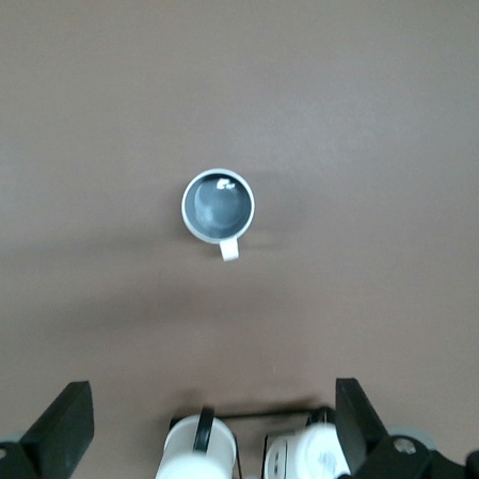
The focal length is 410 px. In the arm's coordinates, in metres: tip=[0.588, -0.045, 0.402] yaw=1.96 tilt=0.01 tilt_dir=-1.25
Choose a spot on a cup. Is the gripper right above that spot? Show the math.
Cup: at (200, 452)
Spot straight below the gripper: (234, 251)
Gap right in the picture: about -0.041 m
Gap up in the picture: about -0.221 m
Picture right, in the arm's axes = (cos(yaw), sin(yaw)) = (cos(1.96), sin(1.96)) = (-0.379, 0.925)
Picture up, in the arm's axes = (-sin(yaw), cos(yaw)) = (-0.925, -0.379)
Move = gap right * picture right + gap up * picture up = -0.041 * (-0.379, 0.925) + (-0.221) * (-0.925, -0.379) = (0.220, 0.046) m
Target = tip + move = (0.588, -0.045) + (0.220, 0.046) = (0.808, 0.001) m
Distance to move = sqrt(0.220^2 + 0.046^2) = 0.225 m
Lined up (within 0.02 m)? 0.225 >= 0.02, so no
